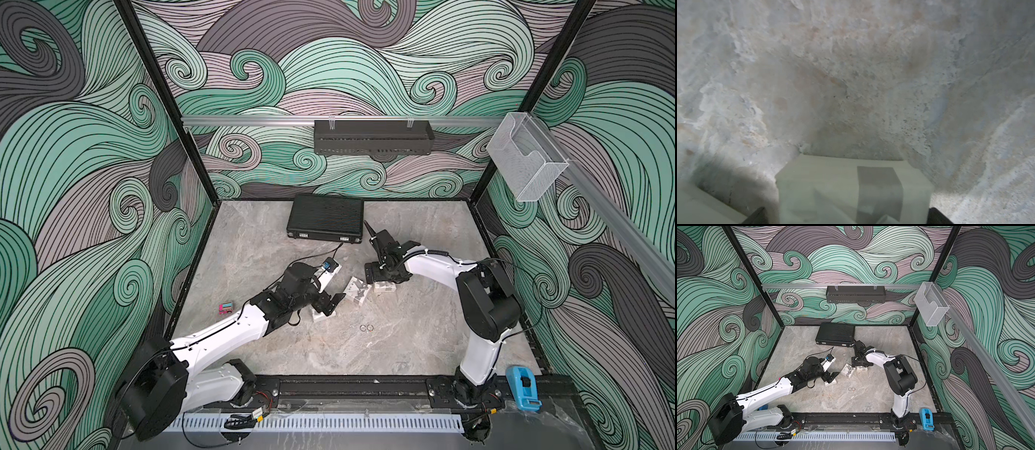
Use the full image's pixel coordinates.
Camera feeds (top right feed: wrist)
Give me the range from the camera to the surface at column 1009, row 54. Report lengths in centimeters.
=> About 11.2 centimeters.
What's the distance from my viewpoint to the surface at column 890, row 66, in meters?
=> About 0.107 meters.
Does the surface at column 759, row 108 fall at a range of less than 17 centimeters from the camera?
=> Yep.
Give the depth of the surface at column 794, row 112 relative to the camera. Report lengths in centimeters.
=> About 10.5 centimeters.
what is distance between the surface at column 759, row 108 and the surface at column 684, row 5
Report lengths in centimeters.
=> About 7.0 centimeters.
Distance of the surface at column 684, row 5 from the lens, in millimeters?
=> About 95 millimeters.
